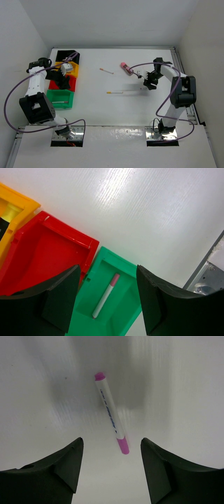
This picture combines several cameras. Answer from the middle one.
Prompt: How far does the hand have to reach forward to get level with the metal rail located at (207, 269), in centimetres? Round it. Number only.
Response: 10

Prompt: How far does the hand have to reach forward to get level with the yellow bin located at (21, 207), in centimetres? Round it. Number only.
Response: 12

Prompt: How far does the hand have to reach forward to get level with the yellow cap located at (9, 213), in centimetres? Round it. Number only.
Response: 14

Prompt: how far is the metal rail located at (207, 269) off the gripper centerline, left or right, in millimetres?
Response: 238 right

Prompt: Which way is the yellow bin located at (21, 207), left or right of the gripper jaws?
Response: left

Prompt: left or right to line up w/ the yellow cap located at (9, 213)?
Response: left

